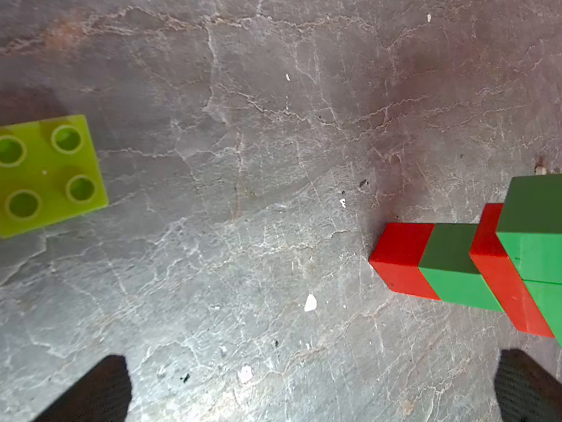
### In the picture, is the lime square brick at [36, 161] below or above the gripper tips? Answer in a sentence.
The lime square brick at [36, 161] appears above the gripper tips in the picture.

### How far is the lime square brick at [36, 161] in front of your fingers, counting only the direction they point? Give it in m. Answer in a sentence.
Along the gripper's pointing direction, the lime square brick at [36, 161] lies ahead of the fingertips by 0.045 m.

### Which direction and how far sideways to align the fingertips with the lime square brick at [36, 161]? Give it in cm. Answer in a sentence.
Measured left/right from the fingertips, the lime square brick at [36, 161] sits 8.9 cm left.

